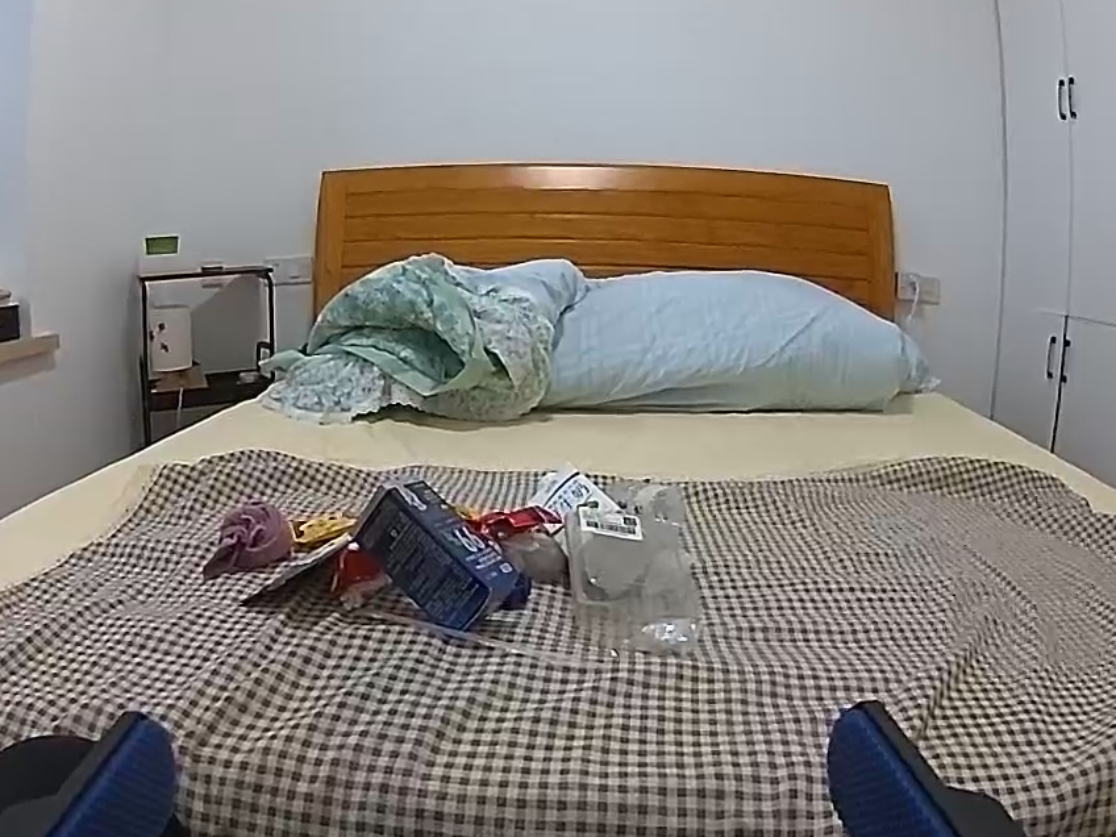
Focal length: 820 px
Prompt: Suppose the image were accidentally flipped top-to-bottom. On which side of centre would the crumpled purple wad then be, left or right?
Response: left

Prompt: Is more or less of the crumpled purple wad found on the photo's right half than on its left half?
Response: less

